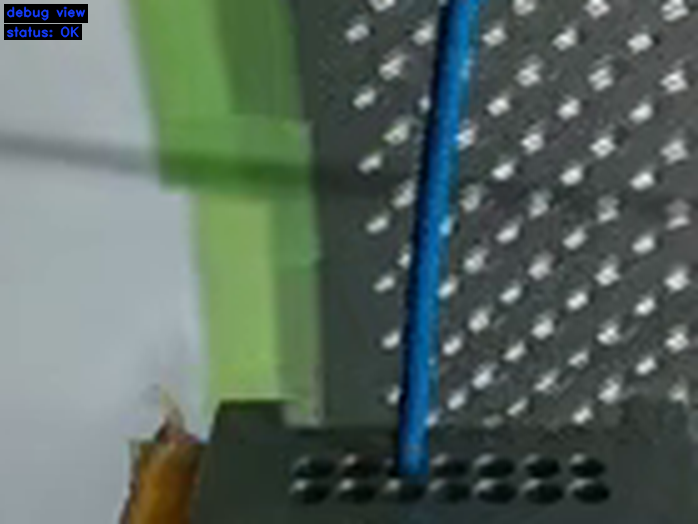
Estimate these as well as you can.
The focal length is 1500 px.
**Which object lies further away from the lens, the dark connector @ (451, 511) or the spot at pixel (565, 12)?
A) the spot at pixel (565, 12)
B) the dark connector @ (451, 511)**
A

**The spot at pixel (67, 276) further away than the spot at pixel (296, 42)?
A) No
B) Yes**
B

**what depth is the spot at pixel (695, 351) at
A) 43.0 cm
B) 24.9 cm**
A

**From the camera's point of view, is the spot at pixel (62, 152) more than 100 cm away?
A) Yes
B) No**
B

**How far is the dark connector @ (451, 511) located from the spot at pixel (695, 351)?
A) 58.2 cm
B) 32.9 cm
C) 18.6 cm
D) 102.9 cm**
B

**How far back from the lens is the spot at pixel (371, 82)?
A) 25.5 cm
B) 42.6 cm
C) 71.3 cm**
B

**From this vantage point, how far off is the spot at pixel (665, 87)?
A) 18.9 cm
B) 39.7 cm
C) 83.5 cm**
B

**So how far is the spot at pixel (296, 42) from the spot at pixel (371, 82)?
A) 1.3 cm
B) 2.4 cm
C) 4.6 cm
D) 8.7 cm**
B

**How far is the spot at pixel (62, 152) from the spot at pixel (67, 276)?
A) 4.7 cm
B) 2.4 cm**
A

